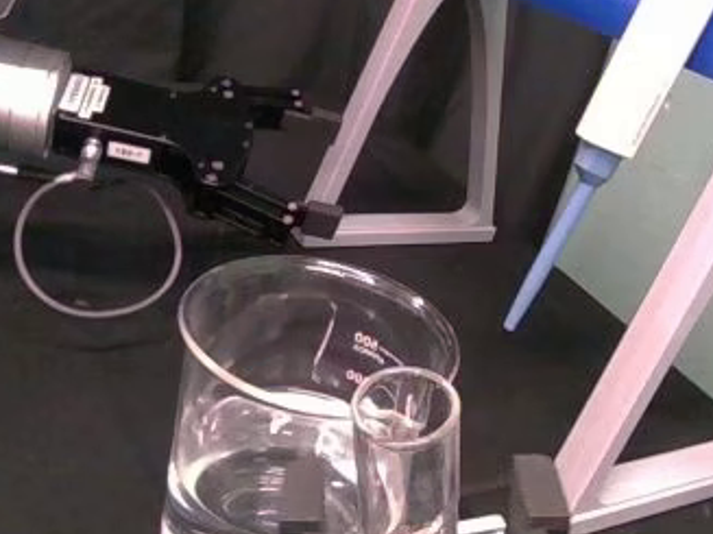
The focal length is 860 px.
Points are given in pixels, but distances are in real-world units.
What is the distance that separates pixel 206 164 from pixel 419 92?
638 mm

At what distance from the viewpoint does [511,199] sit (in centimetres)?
112.9

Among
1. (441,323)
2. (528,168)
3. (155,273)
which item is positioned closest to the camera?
(441,323)

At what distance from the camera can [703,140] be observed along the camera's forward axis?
0.918 m

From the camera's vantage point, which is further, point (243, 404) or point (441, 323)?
point (441, 323)

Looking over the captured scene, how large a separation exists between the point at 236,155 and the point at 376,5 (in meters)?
0.563

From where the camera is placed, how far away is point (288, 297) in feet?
1.096

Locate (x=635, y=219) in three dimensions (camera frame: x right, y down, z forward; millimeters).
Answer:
(333, -58, 1023)

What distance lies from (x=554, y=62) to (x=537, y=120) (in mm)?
79

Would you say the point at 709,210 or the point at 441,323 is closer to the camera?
the point at 441,323

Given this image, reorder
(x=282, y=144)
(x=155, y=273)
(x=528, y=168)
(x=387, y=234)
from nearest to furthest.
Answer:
(x=155, y=273), (x=387, y=234), (x=282, y=144), (x=528, y=168)

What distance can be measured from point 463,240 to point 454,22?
404mm

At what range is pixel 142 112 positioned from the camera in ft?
1.449

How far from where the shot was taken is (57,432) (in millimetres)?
402

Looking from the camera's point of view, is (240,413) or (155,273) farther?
(155,273)

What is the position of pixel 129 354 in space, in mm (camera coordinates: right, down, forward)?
(-122, 46, 466)

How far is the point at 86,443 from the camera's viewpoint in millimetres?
400

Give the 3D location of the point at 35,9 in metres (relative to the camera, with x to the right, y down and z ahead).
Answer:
(-0.319, -0.257, 0.838)

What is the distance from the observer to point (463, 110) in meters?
1.052

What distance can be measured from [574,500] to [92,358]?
252 millimetres

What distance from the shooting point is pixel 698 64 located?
378 millimetres

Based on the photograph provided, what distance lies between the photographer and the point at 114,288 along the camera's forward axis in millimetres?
519

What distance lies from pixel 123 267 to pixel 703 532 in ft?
1.186
